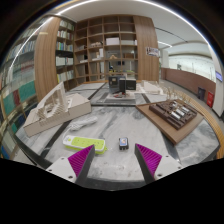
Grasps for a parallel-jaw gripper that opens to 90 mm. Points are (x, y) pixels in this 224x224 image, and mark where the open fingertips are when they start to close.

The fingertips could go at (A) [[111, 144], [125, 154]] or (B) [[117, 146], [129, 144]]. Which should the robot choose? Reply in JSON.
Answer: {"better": "B", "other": "slips"}

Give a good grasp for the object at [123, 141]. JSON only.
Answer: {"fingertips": [[116, 145], [130, 143]]}

